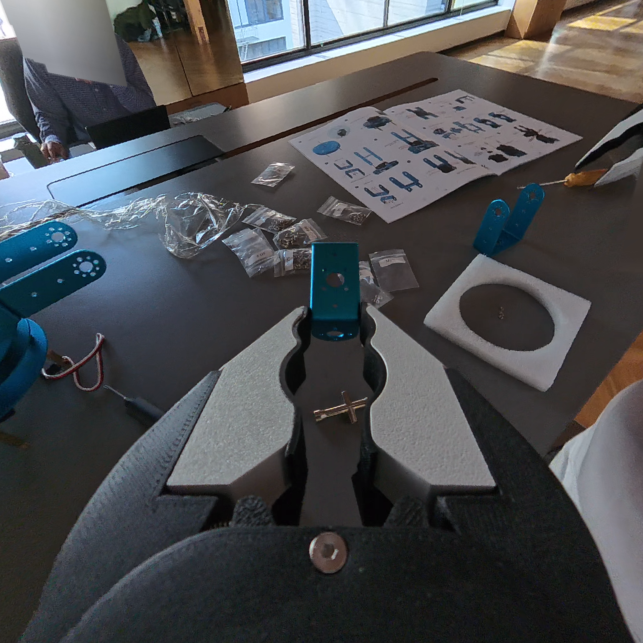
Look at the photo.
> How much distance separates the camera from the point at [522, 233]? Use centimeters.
36 cm from the camera.
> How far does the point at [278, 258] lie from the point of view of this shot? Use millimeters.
Depth: 363 mm.
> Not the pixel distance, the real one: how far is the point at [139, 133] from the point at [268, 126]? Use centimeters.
Best guess: 109 cm.
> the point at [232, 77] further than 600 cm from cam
no
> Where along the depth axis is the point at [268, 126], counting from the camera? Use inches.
24 in.
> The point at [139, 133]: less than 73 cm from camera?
no
